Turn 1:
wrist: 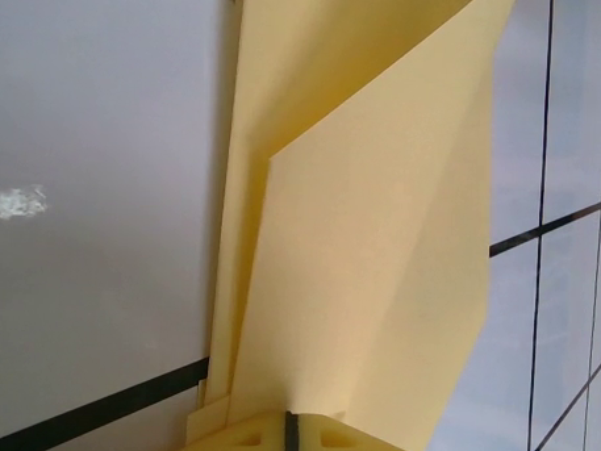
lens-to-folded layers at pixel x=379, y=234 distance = 0.111 metres
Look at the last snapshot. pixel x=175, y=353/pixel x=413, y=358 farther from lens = Pixel x=413, y=358
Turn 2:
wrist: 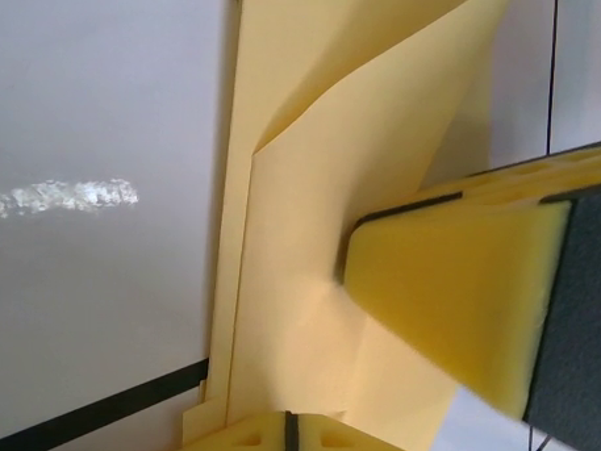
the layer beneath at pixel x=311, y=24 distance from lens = 0.093 metres
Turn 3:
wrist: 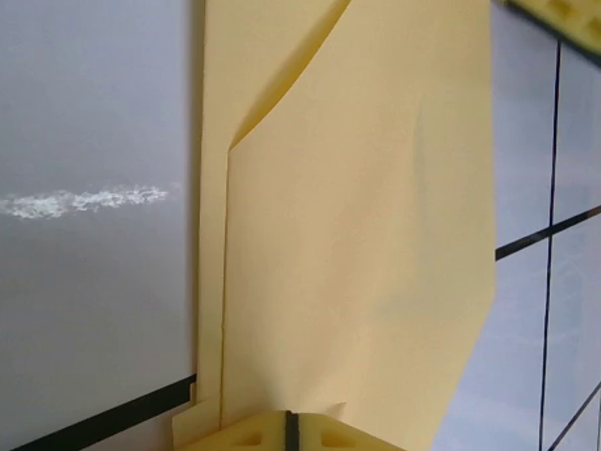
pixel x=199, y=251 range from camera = 0.080 metres
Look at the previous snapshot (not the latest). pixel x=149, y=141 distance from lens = 0.072 metres
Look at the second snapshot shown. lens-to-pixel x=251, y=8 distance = 0.083 metres
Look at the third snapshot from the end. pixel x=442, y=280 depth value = 0.141 metres
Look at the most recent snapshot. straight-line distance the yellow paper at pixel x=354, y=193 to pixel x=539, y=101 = 0.110 metres
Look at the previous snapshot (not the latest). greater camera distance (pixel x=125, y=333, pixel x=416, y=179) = Pixel x=416, y=179
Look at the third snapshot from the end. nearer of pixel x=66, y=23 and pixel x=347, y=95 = Pixel x=66, y=23
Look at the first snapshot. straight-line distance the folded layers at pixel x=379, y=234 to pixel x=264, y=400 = 0.042 metres
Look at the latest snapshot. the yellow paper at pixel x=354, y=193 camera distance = 0.107 metres
